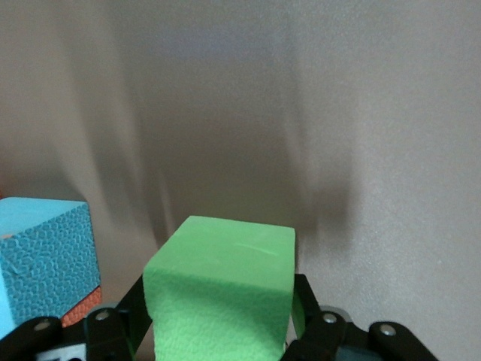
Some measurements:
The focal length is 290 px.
Measured at the fingertips, my distance to the green block at x=219, y=281 is 6 cm.
